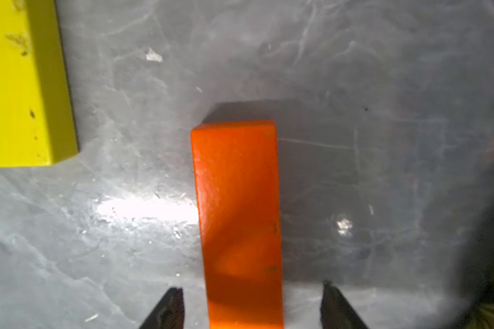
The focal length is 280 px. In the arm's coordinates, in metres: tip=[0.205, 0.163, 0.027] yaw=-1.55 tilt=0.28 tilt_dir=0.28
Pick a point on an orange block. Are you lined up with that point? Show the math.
Orange block: pixel (238, 230)
Going straight down, the gripper lands at: (241, 304)
Offset right in the picture ≈ 0.000 m
Offset up in the picture ≈ 0.026 m
Picture right, in the arm's axes = (cos(yaw), sin(yaw)) = (cos(-1.55), sin(-1.55)) = (0.021, -1.000)
Picture up, in the arm's axes = (-sin(yaw), cos(yaw)) = (1.000, 0.021)
Move = offset right × picture right + offset up × picture up = 0.000 × (0.021, -1.000) + 0.026 × (1.000, 0.021) = (0.026, 0.001) m
Target = tip + move = (0.205, 0.163) + (0.026, 0.001) = (0.231, 0.164) m
Length of the move = √(0.026² + 0.001²) = 0.026 m
Lined up (within 0.02 m)? 0.026 ≥ 0.02, so no
